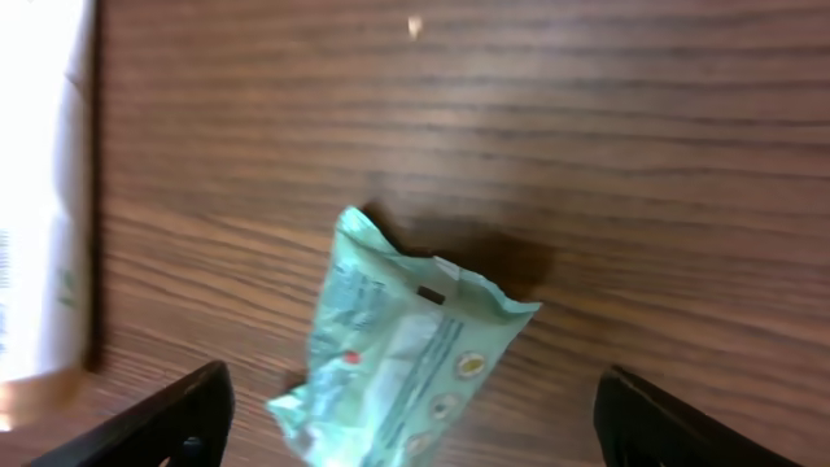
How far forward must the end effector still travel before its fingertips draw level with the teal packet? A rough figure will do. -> 36 millimeters
